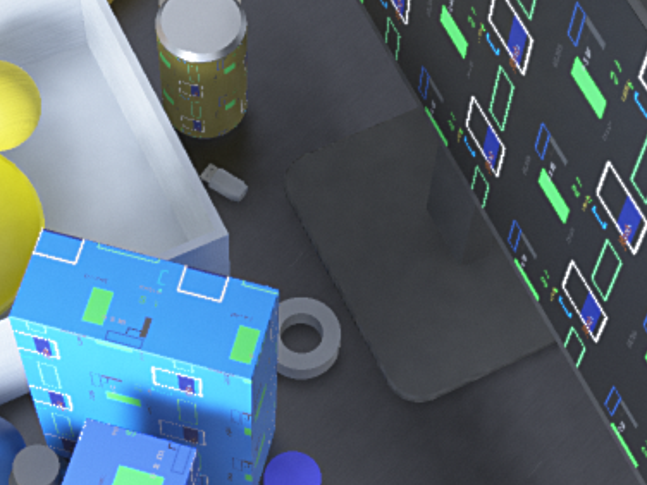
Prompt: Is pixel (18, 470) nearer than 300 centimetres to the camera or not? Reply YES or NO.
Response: YES

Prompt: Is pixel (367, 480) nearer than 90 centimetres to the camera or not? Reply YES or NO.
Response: NO

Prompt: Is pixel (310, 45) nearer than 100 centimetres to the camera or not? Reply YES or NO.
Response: NO

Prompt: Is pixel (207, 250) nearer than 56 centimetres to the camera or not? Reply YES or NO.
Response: NO

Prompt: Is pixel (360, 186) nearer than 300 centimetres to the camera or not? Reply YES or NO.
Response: YES

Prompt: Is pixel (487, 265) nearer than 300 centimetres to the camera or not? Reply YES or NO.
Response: YES

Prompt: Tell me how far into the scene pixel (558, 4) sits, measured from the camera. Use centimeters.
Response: about 97 centimetres

